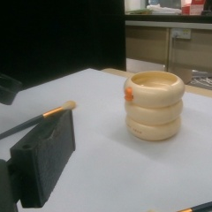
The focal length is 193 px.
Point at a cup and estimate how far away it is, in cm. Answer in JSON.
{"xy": [155, 106], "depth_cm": 29.9}
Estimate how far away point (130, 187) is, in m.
0.25
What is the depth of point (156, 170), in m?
0.28
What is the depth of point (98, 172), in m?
0.28
